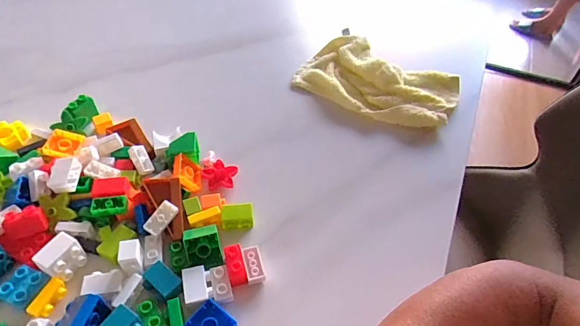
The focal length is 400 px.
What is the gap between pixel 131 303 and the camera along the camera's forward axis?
1.114 feet

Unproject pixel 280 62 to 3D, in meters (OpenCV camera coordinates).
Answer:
(-0.015, -0.150, 0.594)

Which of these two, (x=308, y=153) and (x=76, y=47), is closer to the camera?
(x=308, y=153)

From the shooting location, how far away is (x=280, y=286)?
365 mm

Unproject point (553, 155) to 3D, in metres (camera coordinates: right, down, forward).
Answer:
(0.476, -0.014, 0.719)

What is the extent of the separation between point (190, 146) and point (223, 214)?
0.312ft

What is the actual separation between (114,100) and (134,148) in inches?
6.63

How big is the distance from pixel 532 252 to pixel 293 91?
0.573 metres

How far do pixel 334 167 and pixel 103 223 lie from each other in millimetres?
256

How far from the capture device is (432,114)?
510 mm

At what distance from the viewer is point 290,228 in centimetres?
40.8

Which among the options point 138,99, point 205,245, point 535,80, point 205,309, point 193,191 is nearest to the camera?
point 205,309

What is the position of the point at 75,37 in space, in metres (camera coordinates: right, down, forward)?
(-0.349, -0.203, 0.647)

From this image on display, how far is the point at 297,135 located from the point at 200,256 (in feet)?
0.650

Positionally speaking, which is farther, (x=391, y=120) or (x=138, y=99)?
(x=138, y=99)

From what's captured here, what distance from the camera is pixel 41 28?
2.111 feet

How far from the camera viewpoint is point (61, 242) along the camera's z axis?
34.9 cm

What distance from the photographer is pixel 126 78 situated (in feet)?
1.977

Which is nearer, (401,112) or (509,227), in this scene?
(401,112)

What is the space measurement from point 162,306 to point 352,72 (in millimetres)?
404

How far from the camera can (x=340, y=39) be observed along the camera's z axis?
0.622 metres

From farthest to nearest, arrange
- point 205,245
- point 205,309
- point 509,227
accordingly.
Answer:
1. point 509,227
2. point 205,245
3. point 205,309

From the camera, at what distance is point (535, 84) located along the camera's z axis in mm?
1930
